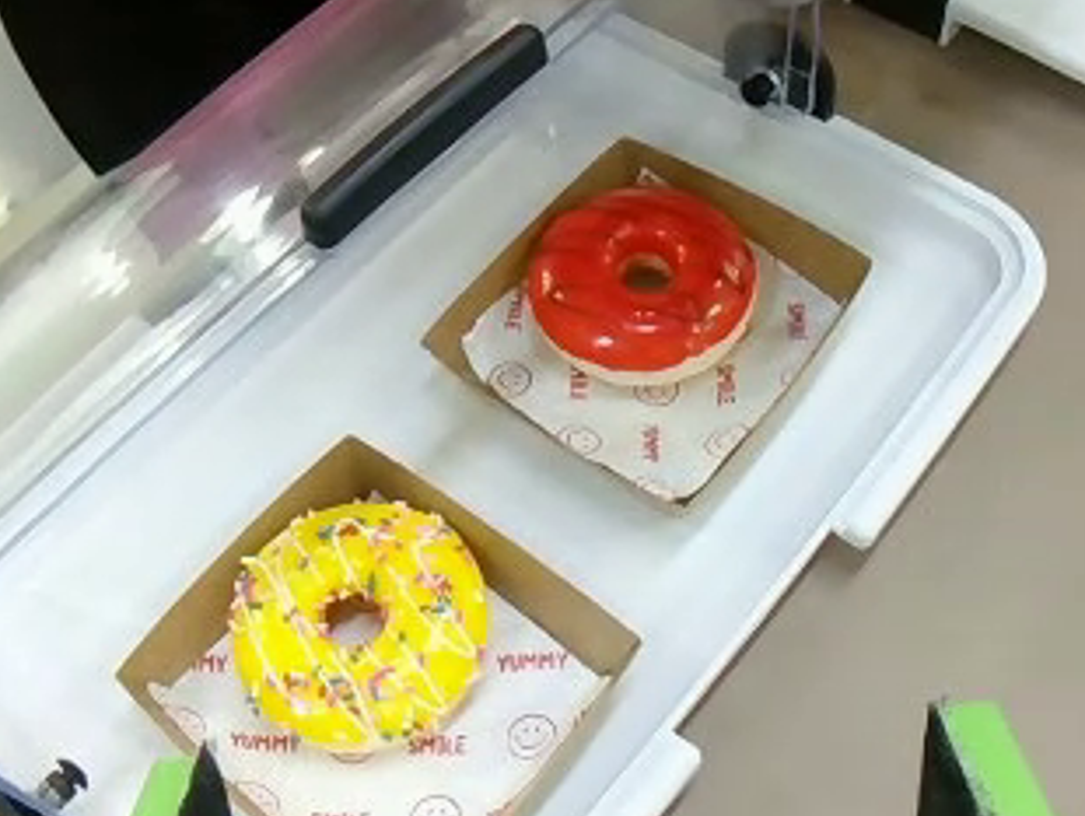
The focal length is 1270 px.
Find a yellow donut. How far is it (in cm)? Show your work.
Pixel: (383, 558)
Edge pixels: (232, 626), (484, 626)
Apparent size = 484 - 232 = 252 px
Physical size ~ 9.0 cm
Distance = focal length * physical size / apparent size = 1270 * 9.0 / 252 = 45.4 cm
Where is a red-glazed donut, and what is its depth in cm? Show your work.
Pixel: (638, 278)
Edge pixels: (546, 334), (740, 237)
Apparent size = sqrt((740 - 546)**2 + (334 - 237)**2) = 217 px
Physical size ~ 9.1 cm
Distance = focal length * physical size / apparent size = 1270 * 9.1 / 217 = 53.3 cm
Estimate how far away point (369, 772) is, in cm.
43.0
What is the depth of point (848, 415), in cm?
50.4
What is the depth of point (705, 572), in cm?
47.0
